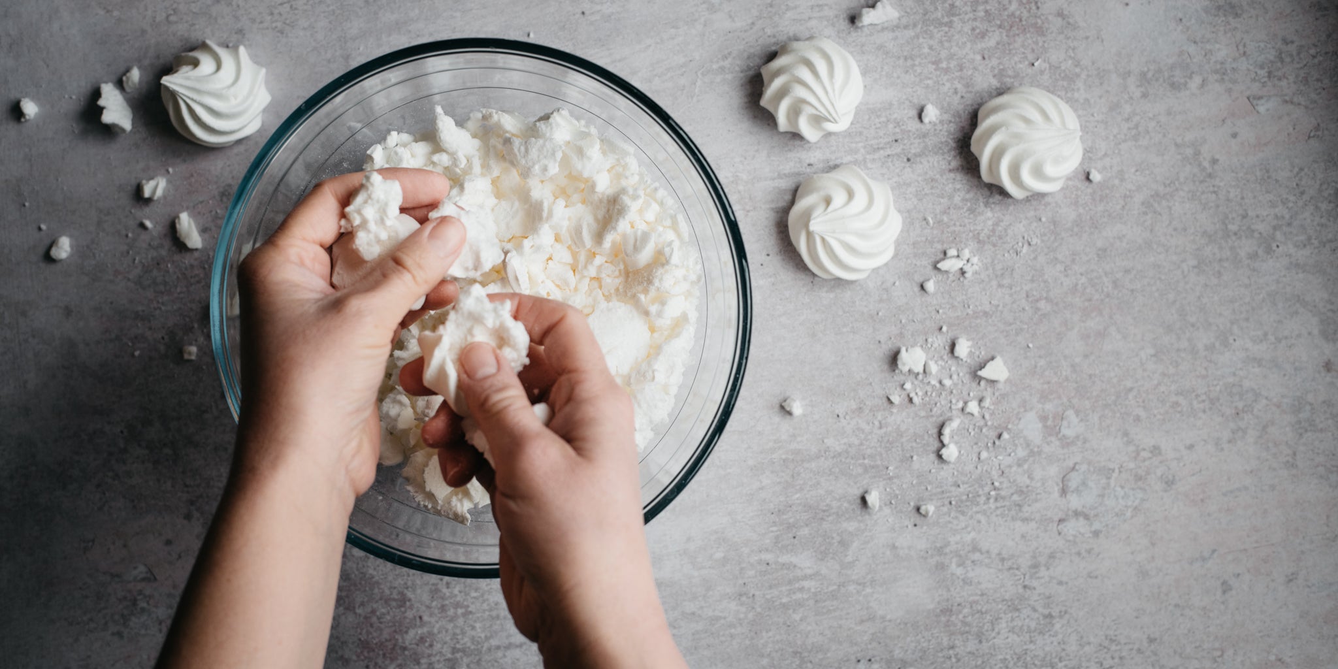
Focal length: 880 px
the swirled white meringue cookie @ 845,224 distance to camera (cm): 45
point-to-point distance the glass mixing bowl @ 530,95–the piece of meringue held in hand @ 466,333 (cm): 16
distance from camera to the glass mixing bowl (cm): 43
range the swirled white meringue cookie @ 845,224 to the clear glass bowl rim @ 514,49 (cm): 18
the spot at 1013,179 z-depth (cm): 46
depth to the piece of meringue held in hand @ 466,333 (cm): 33
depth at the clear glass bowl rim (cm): 41
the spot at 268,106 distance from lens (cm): 46
